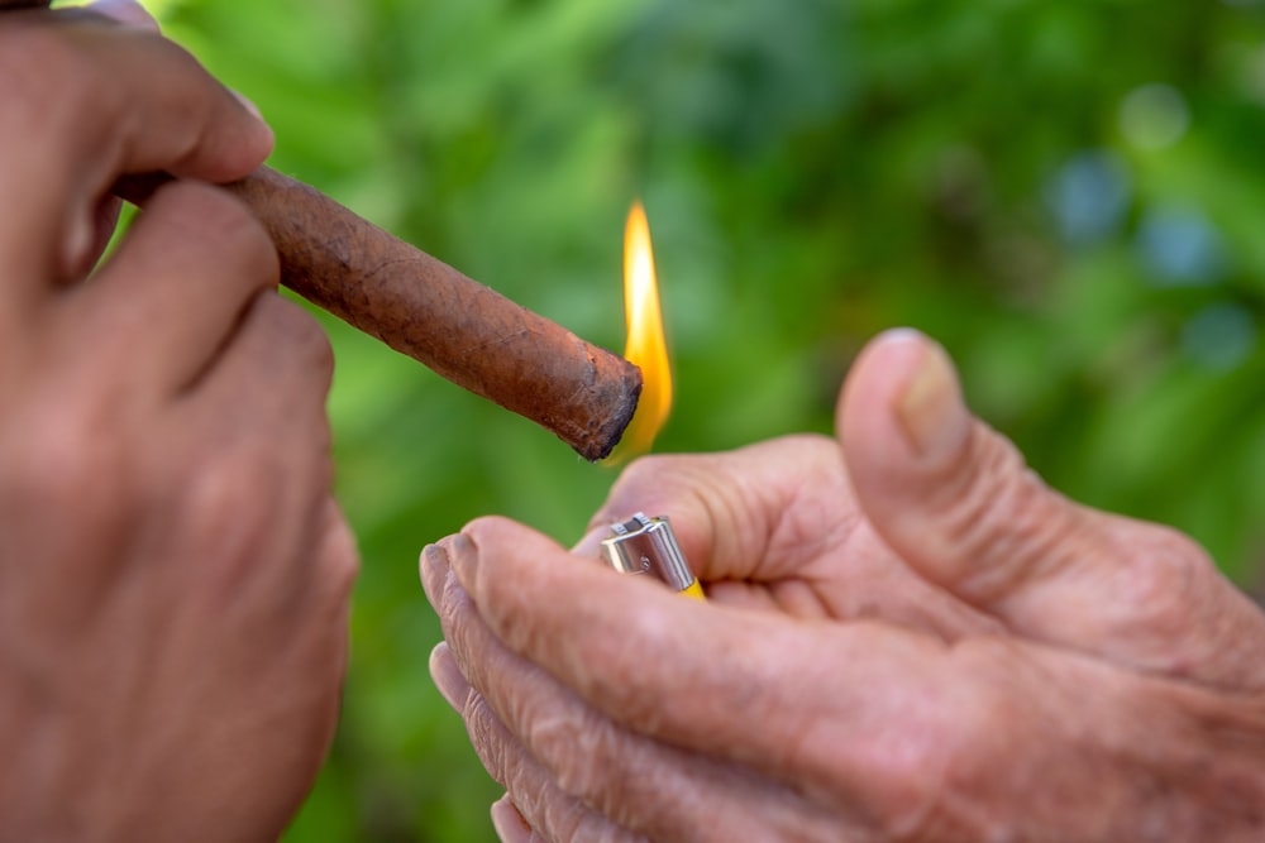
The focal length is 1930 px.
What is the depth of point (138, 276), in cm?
29.7
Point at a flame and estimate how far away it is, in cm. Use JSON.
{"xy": [644, 336], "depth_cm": 38.4}
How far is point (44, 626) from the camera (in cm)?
28.2
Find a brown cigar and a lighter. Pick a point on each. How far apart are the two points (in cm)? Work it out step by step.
Brown cigar: at (438, 315), depth ≈ 33.1 cm
Lighter: at (650, 552), depth ≈ 36.3 cm
Difference in the image plane ≈ 5.6 cm
Depth difference = 36.3 − 33.1 = 3.2 cm
Total distance = √(difference in the image plane² + depth difference²) = √(5.6² + 3.2²) = 6.4 cm
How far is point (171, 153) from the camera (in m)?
0.313
